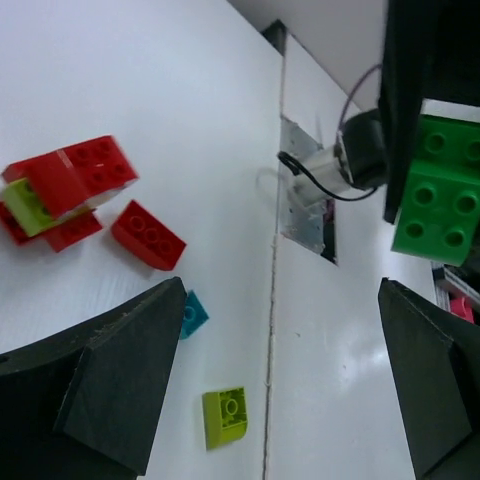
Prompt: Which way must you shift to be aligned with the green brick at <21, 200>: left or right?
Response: left

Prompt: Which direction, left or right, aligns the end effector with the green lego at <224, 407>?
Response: left

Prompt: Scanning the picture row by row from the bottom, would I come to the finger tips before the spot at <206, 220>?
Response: yes

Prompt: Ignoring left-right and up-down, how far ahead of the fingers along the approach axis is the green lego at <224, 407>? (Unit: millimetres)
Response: 28 mm

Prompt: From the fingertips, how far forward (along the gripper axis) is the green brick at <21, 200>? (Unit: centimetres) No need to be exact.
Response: 9 cm

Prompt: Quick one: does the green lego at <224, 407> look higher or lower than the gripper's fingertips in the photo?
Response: lower

